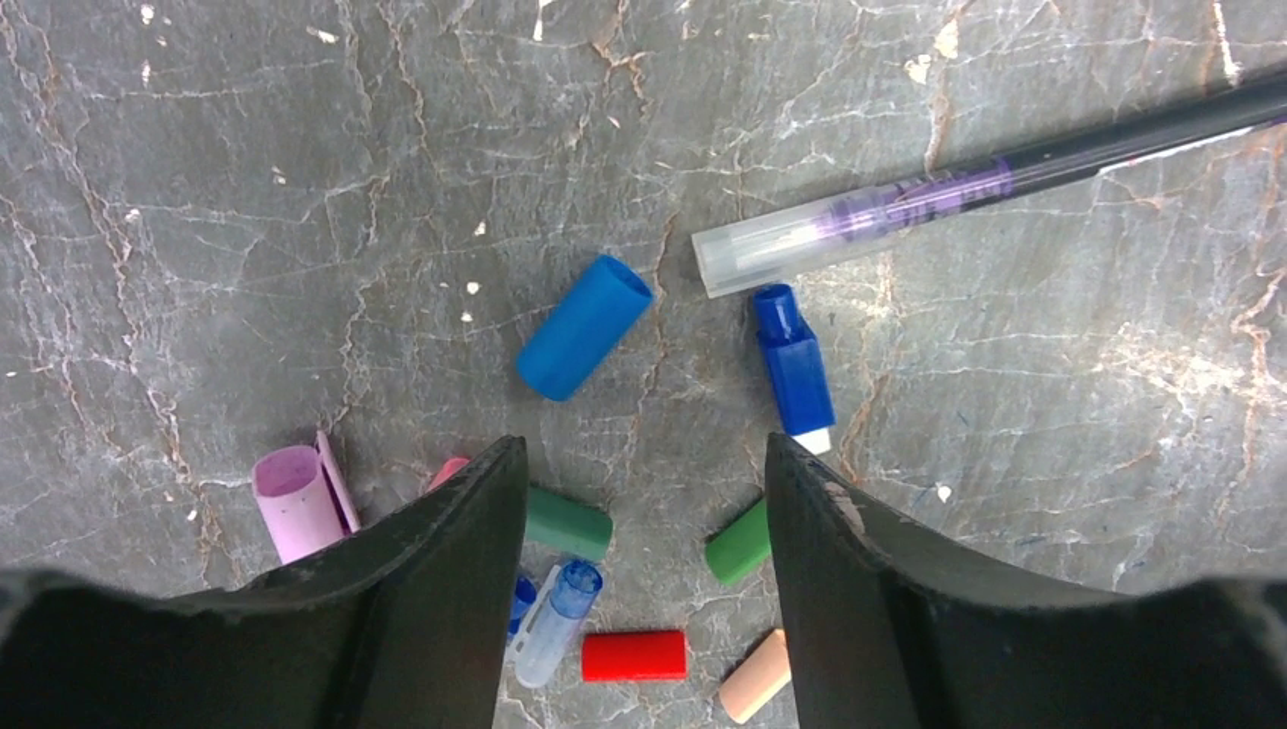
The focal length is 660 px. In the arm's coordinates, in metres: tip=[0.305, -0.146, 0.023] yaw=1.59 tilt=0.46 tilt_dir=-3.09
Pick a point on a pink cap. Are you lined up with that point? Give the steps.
Pink cap: pixel (301, 494)
Spot straight below the gripper: (646, 417)
Error right in the image ≈ -0.077 m
Error up in the image ≈ -0.009 m
Image right, in the arm's axes = (cos(yaw), sin(yaw)) = (cos(1.59), sin(1.59)) = (-0.019, 1.000)
Image up, in the arm's axes = (-sin(yaw), cos(yaw)) = (-1.000, -0.019)
Move = error right × image right + error up × image up = -0.077 × (-0.019, 1.000) + (-0.009) × (-1.000, -0.019) = (0.010, -0.077) m
Target = tip + move = (0.305, -0.146) + (0.010, -0.077) = (0.315, -0.223) m
Length of the move = √(0.010² + (-0.077)²) = 0.078 m
Lined up (within 0.02 m)? 0.078 ≥ 0.02, so no
